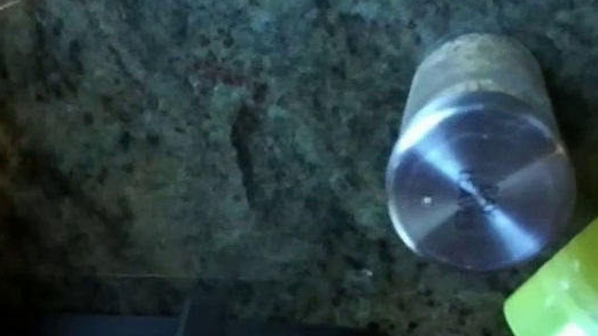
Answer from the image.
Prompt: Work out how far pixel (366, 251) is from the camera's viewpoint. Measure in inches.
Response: About 12.7 inches.

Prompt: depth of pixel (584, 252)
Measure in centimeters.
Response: About 26.1 centimeters.

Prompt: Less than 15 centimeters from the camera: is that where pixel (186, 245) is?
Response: No.

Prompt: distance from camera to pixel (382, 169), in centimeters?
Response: About 31.0 centimeters.

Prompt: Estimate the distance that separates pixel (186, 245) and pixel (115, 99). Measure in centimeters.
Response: About 6.5 centimeters.

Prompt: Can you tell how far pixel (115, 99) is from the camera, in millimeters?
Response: About 322 millimeters.

